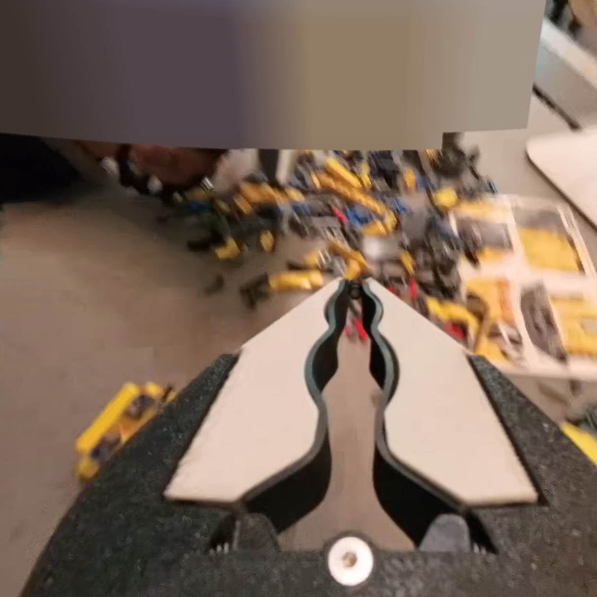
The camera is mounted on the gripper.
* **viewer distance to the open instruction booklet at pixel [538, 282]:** 12 inches
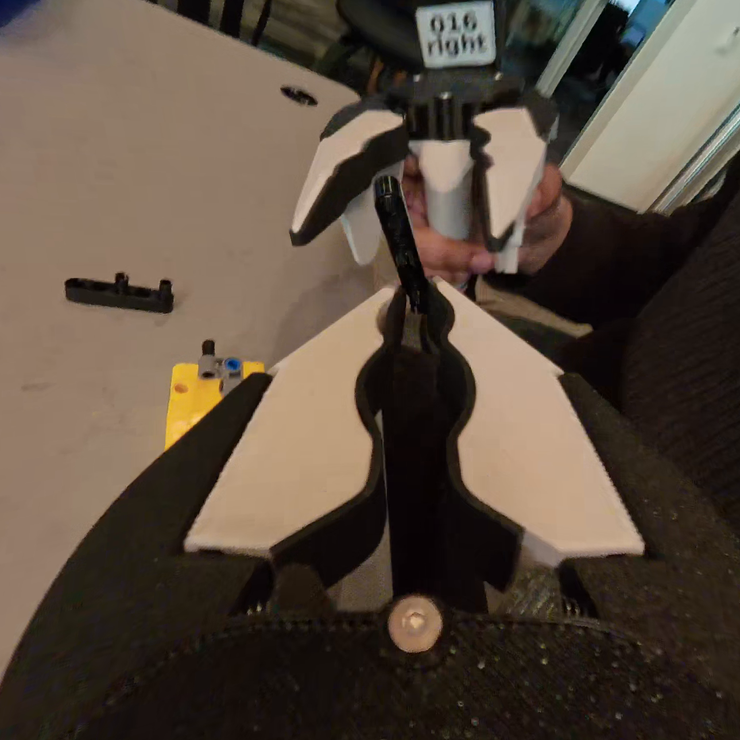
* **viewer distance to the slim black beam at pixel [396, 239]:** 5 inches
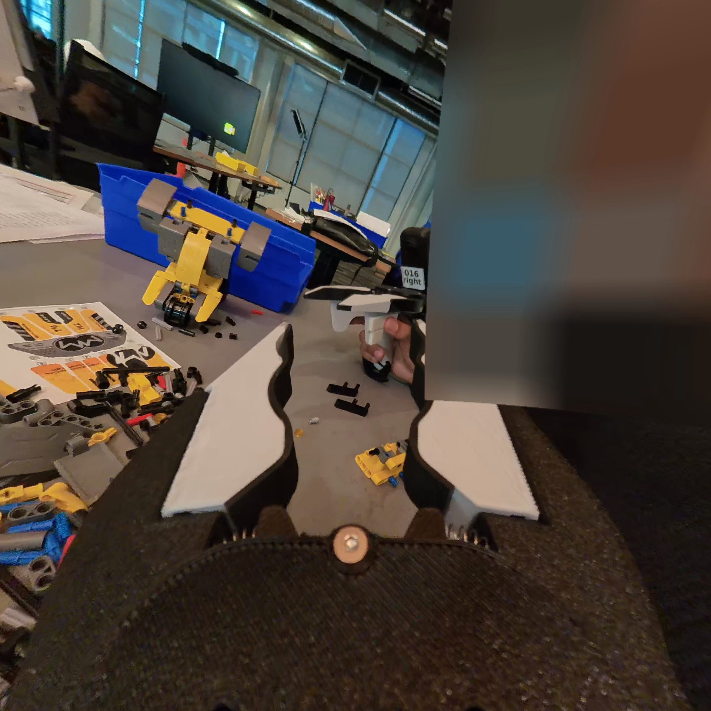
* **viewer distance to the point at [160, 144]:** 94 inches
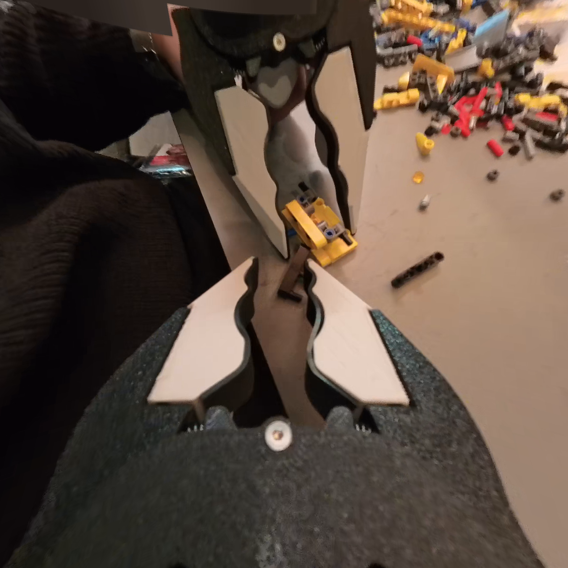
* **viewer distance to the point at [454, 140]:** 8 inches
